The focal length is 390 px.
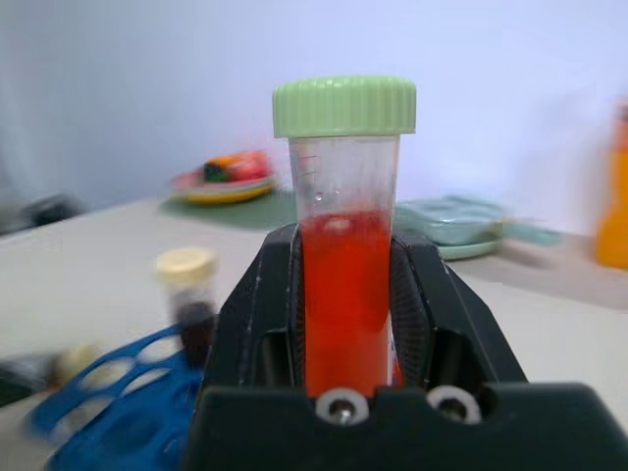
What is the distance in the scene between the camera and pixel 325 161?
0.081 meters

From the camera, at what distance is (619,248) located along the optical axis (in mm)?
423

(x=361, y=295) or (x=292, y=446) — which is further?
(x=361, y=295)

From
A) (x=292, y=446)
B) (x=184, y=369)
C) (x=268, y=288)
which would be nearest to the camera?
(x=292, y=446)

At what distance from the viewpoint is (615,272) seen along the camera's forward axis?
422mm

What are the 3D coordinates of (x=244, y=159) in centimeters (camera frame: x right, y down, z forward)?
(-12.8, -15.0, 77.5)

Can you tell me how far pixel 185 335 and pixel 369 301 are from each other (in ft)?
0.512

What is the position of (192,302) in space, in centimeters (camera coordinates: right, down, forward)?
(-6.5, 3.8, 21.6)

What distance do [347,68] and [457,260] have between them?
376 millimetres

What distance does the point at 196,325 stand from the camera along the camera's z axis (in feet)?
0.713

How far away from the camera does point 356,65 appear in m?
0.638

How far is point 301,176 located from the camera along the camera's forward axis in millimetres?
87

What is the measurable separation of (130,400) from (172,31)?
82.5 centimetres

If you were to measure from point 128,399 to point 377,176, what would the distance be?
0.239 m

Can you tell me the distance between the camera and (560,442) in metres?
0.050

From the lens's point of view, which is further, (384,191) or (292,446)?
(384,191)

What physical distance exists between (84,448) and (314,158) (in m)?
0.220

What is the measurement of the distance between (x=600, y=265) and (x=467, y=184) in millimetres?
205

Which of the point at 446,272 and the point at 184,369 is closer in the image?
the point at 446,272

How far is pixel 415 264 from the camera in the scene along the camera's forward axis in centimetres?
8.1

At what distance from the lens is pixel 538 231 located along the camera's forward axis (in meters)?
0.404

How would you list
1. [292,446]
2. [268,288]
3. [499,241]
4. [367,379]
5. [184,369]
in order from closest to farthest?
[292,446], [268,288], [367,379], [184,369], [499,241]

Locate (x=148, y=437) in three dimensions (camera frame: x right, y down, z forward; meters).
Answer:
(-0.091, 0.116, 0.219)
